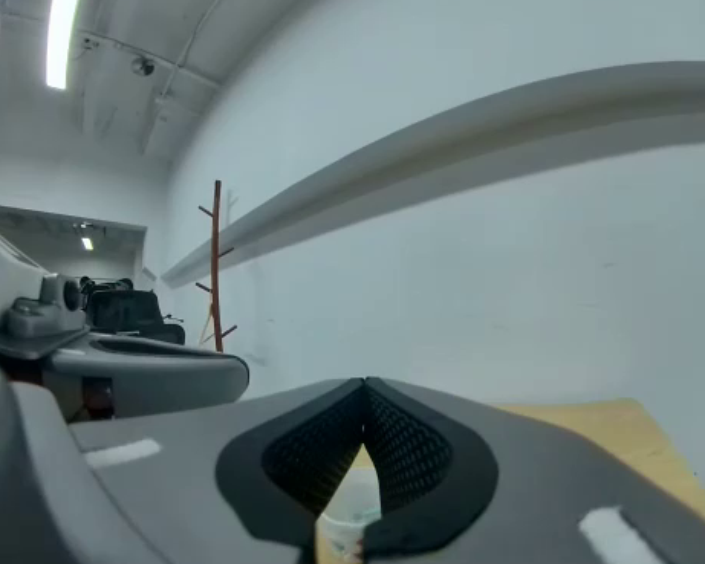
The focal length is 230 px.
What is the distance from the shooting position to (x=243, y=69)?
1265 mm

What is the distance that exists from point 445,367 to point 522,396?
8.29 inches

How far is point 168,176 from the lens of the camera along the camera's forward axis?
257.6cm

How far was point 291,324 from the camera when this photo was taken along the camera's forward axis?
3.197 feet

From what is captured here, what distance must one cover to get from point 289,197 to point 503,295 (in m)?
0.794

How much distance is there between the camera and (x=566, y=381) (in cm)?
39.6

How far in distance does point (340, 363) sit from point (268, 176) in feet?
2.561

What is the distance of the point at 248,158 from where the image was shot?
0.994 meters

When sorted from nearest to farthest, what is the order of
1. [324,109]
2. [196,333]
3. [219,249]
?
[324,109] < [219,249] < [196,333]

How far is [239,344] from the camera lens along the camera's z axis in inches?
50.23

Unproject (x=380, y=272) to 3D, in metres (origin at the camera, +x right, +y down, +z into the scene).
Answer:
(0.086, -0.028, 0.715)

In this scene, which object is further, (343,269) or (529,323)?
(343,269)

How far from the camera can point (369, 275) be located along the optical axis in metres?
0.739

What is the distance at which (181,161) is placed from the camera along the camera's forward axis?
2.132 meters

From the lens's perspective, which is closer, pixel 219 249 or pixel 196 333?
pixel 219 249

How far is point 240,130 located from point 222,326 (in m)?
1.220

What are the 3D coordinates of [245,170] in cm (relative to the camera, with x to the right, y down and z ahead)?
(-52.9, -53.6, 100.0)
